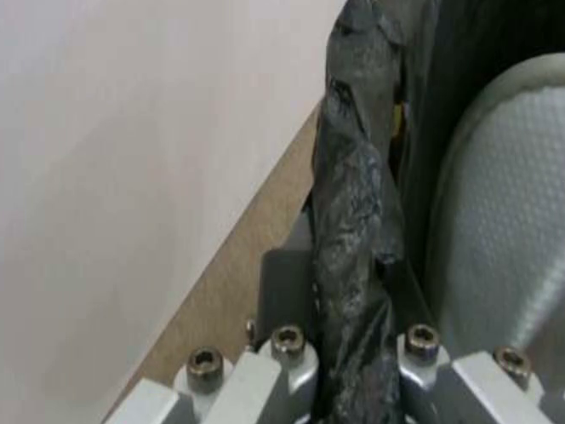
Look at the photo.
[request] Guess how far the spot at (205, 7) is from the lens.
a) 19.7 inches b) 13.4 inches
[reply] b
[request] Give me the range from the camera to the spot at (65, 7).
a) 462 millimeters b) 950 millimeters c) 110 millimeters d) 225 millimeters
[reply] d
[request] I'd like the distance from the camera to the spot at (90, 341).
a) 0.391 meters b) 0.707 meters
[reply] a
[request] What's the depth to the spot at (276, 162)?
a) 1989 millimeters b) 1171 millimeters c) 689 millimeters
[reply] c
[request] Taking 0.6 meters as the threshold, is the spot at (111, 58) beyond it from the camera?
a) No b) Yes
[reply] a
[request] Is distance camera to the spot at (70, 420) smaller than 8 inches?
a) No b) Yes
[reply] a
